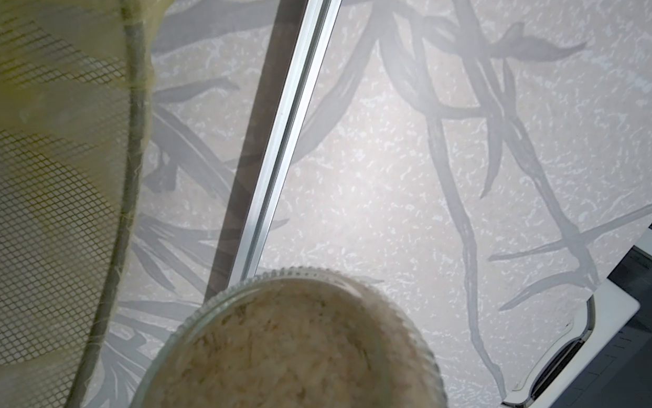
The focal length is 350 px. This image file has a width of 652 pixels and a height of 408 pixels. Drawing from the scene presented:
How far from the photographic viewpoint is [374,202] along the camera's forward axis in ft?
1.528

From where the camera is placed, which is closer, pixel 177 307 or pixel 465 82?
pixel 465 82

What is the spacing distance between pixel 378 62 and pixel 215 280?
0.331m

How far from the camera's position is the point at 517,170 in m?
0.474

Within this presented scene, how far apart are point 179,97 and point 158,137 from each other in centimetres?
5.1

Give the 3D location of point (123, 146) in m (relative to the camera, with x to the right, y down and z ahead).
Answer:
(-0.117, -0.030, 0.202)

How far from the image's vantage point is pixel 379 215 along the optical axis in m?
0.474

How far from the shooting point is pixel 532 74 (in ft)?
1.399

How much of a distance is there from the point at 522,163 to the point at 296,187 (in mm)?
293

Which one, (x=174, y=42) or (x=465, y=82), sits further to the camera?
(x=465, y=82)

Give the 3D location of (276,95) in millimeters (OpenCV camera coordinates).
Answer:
(-54, -108, 394)

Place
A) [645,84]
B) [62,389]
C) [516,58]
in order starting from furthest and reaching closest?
[645,84] > [516,58] > [62,389]

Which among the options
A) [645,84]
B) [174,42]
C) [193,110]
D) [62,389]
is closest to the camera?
[62,389]

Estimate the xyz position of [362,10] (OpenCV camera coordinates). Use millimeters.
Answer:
(36, -180, 374)

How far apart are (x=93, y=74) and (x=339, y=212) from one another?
32.5 cm

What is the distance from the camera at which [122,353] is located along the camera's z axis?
20.12 inches

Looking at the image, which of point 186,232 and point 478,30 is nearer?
point 478,30

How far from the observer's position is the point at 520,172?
476 millimetres

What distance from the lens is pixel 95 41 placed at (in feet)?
0.537

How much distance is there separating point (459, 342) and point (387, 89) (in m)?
0.417

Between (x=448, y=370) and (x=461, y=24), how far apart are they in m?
0.512

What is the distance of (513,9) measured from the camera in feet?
1.296

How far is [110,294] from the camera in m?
0.221
